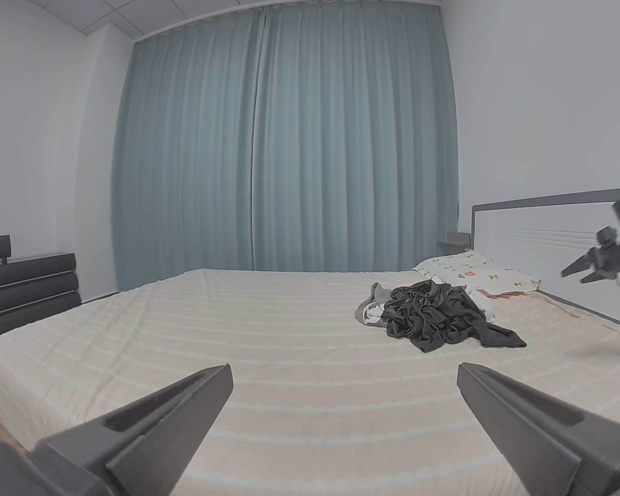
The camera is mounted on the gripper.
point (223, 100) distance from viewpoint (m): 1.98
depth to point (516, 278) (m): 0.89
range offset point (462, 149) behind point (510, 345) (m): 1.15
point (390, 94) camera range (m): 1.77
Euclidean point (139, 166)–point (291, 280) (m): 2.03
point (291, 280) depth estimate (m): 1.44
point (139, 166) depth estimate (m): 2.17
